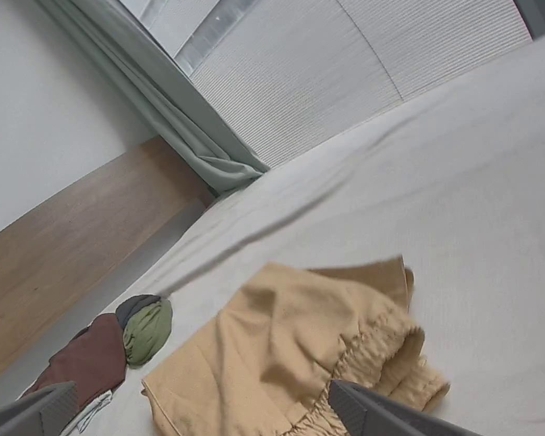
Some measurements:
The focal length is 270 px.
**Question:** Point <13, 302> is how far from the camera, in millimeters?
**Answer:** around 597 millimeters

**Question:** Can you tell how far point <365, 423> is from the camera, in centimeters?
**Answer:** around 6.8 centimeters

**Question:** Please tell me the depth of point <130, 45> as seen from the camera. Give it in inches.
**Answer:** around 42.0 inches

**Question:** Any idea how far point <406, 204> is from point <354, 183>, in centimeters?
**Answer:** around 17.5 centimeters

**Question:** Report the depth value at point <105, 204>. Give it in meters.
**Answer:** around 0.993 meters

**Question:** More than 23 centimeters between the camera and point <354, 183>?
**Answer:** yes

